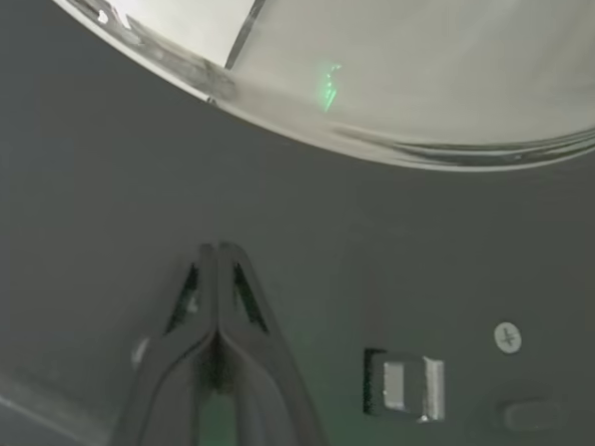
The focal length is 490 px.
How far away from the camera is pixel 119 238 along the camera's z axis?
0.111 meters

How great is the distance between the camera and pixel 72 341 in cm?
10.0

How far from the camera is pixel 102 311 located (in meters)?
0.103

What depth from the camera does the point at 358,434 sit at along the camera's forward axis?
0.118m
